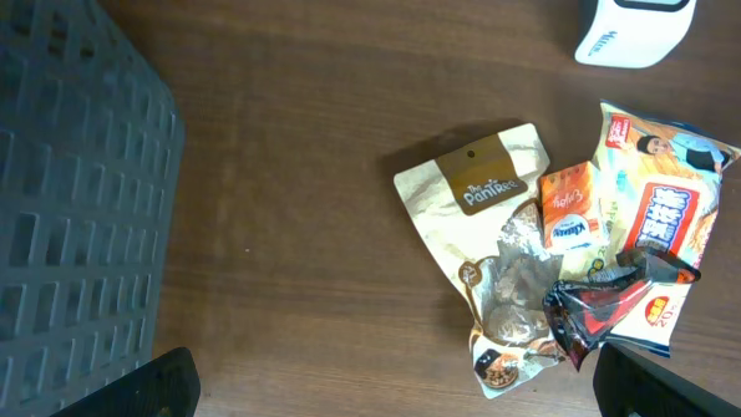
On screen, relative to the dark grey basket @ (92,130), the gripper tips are lower.
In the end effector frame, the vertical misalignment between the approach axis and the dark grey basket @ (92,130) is 1.4cm up.
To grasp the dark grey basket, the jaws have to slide left.
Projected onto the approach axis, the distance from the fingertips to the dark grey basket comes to 18.4cm.
